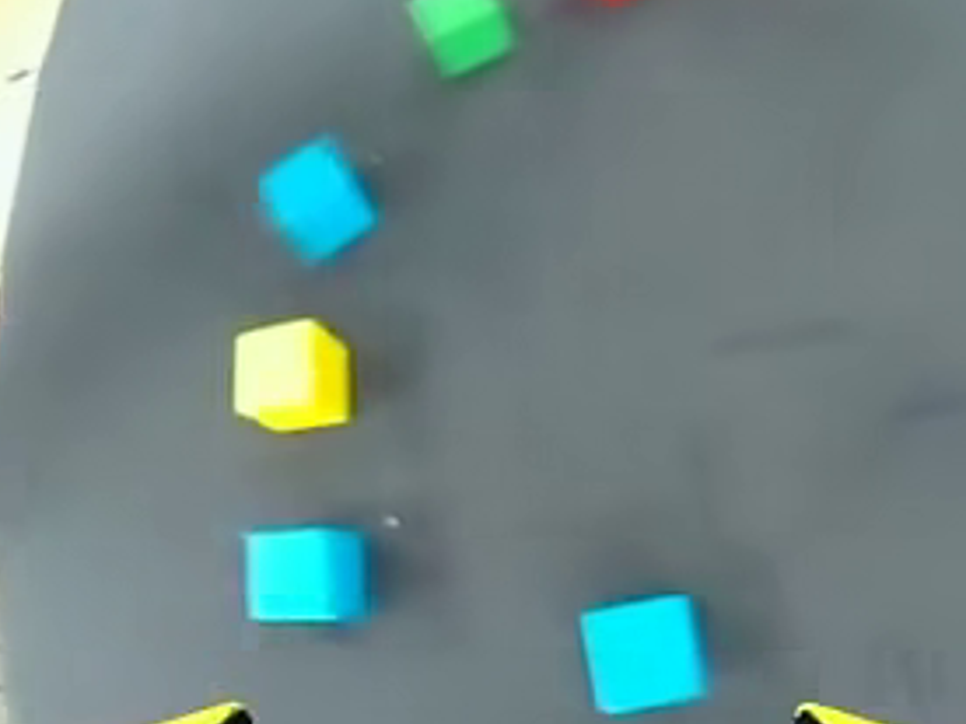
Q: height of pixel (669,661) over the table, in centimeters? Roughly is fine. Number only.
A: 3
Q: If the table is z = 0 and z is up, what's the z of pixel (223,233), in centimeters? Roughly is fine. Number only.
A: 0
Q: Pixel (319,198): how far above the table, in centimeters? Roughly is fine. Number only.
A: 3
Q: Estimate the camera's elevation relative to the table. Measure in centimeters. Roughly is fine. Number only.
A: 24
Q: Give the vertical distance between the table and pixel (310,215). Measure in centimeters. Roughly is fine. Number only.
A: 3
